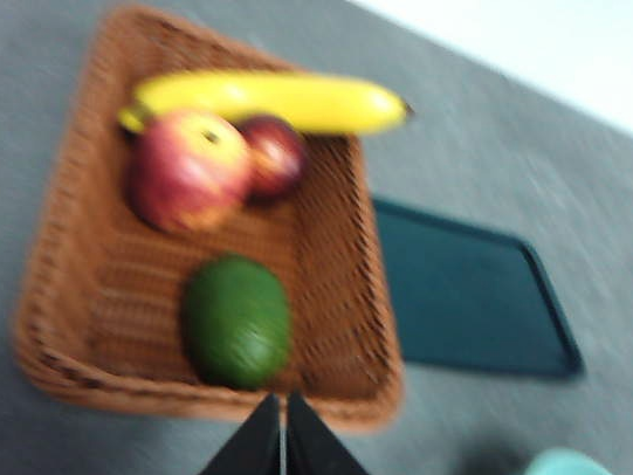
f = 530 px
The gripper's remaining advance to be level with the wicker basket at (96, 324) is 15.8 cm.
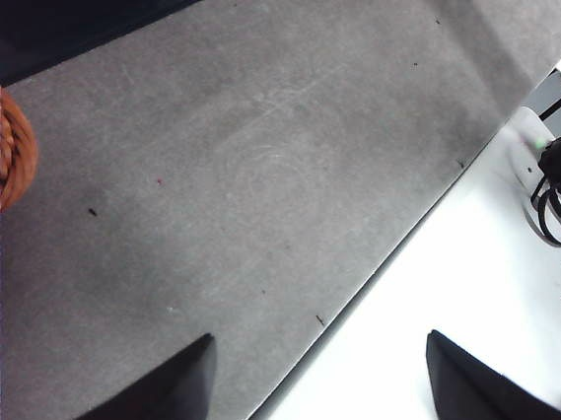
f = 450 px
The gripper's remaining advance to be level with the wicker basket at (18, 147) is 9.1 cm.
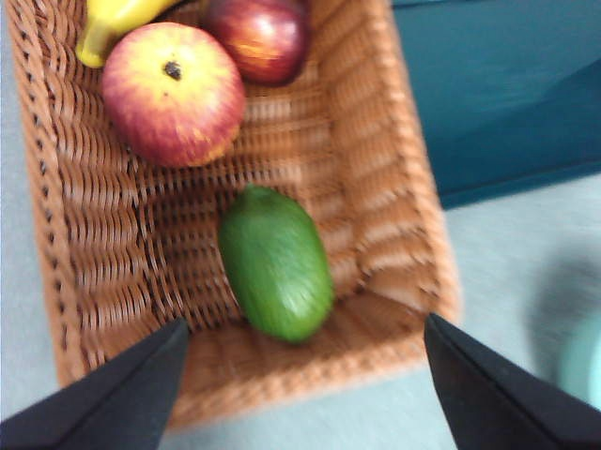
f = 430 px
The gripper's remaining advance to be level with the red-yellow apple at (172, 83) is 10.3 cm.
